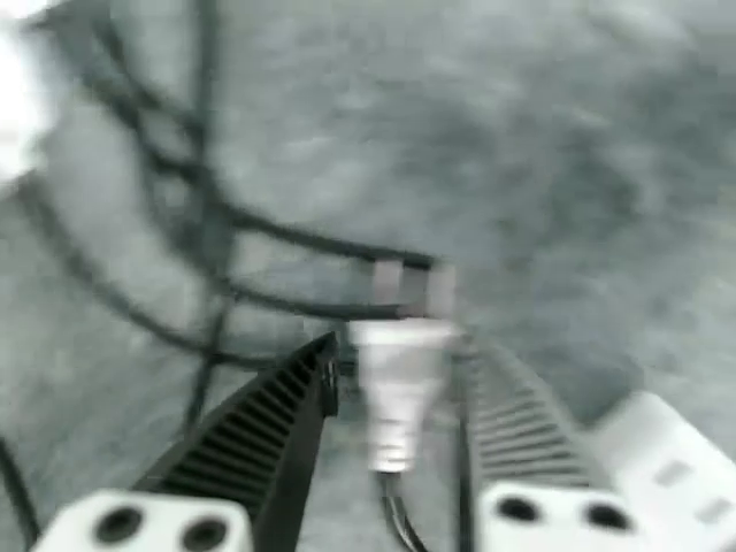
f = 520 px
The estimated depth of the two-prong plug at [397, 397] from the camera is 12.9 cm.
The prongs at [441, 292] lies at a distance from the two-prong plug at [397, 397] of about 2.8 cm.
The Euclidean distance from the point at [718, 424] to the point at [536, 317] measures 4.9 cm.
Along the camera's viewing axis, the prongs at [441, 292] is 13.0 cm out.
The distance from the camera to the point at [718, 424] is 12.4 cm.
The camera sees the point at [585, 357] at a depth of 12.6 cm.
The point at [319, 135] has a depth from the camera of 13.1 cm.
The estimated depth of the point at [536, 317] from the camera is 12.7 cm.
